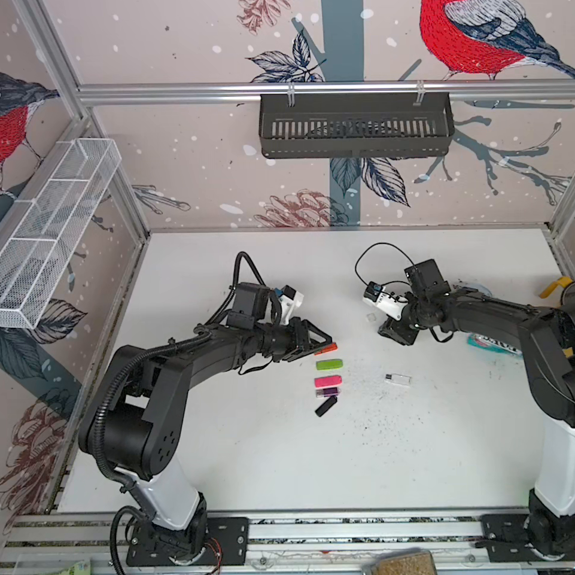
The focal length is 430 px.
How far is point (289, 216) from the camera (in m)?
1.251
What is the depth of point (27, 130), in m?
0.828
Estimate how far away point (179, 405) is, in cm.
50.3
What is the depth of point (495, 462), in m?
0.842
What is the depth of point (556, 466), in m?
0.608
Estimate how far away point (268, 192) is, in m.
1.189
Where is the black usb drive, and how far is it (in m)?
(324, 407), 0.899 m
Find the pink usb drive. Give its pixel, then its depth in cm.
(319, 382), 93.3 cm
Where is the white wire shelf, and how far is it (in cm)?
(13, 298), 70.3 cm
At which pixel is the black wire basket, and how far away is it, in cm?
(292, 125), 96.0 cm
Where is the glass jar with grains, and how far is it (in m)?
(401, 574), 0.676 m
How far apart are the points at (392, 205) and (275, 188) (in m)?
0.332
